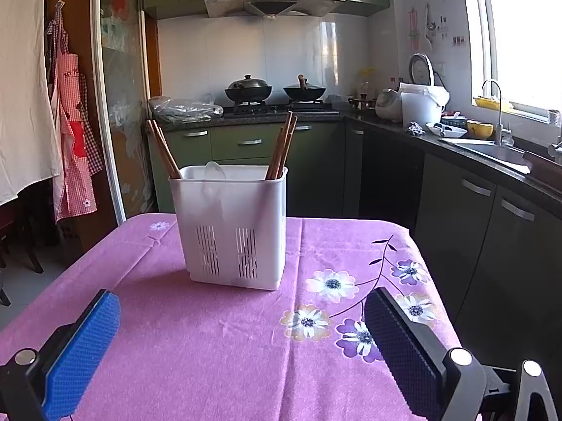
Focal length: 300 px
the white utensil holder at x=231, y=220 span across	13.9 centimetres
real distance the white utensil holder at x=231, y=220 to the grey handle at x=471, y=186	80.4 centimetres
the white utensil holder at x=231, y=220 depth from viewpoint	37.0 centimetres
